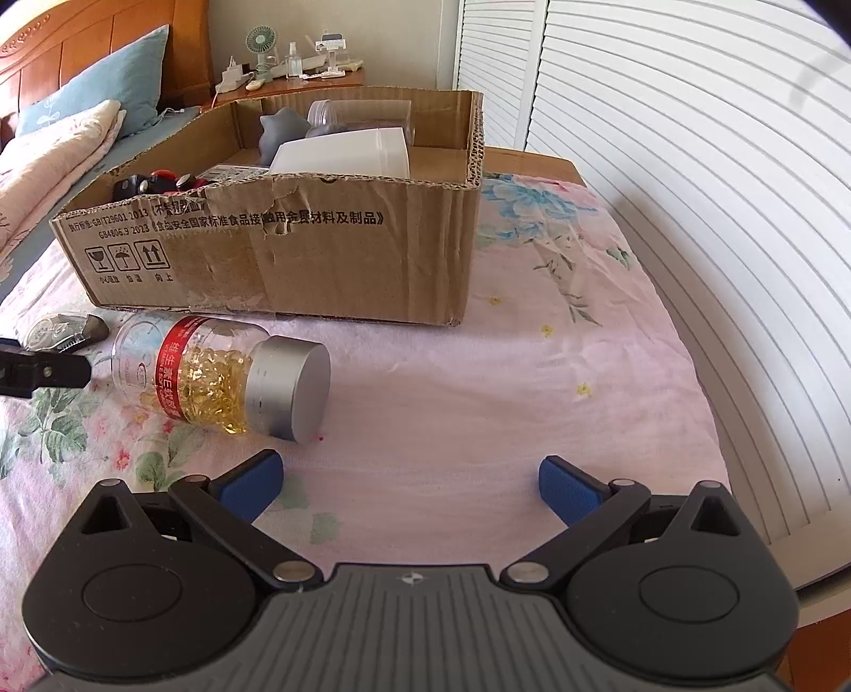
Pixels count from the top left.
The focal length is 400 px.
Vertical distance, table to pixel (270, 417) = 3.2 cm.
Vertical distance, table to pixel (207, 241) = 5.4 cm.
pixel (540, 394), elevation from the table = 0.0 cm.
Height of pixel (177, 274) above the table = 3.4 cm.
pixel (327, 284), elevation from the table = 2.9 cm.
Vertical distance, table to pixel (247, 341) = 4.3 cm.
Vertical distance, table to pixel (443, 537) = 0.0 cm.
